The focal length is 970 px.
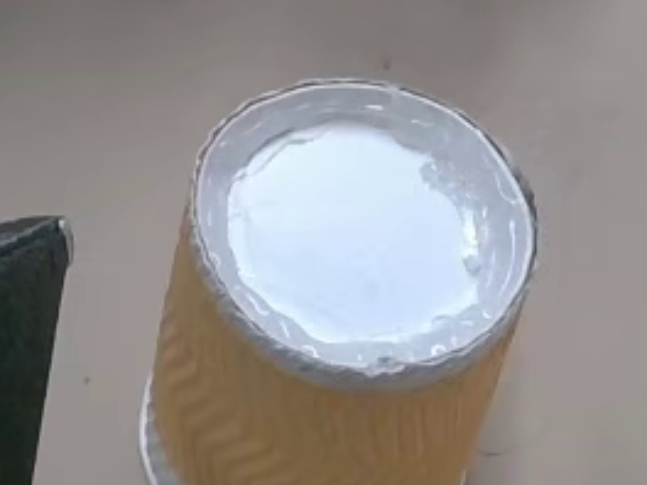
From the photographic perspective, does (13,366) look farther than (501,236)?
No

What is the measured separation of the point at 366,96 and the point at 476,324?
4.4 cm

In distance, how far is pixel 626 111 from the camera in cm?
27.9

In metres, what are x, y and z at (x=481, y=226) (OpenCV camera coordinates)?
(0.025, -0.003, 0.152)

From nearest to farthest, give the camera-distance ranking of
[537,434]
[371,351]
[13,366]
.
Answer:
[13,366]
[371,351]
[537,434]

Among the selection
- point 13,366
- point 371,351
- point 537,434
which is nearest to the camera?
point 13,366

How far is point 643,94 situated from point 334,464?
176mm

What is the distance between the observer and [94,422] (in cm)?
20.6

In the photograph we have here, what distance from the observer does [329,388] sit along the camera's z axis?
14.2 centimetres

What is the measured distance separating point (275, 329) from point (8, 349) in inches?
2.37

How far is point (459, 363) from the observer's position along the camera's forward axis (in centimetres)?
14.2

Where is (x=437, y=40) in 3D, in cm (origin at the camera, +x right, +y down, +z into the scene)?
(3.4, -6.0, 28.5)

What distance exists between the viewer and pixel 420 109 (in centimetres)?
16.4

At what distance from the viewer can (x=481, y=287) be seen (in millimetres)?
146

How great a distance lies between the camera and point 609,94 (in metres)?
0.282

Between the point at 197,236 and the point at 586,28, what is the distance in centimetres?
19.4

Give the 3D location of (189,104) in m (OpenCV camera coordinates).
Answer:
(-0.035, -0.037, 0.258)

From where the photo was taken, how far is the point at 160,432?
0.606 feet

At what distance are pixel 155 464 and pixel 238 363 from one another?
61mm

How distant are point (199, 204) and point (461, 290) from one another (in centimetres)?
4.1

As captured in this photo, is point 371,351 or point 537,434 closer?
point 371,351

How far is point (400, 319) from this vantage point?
0.141 m
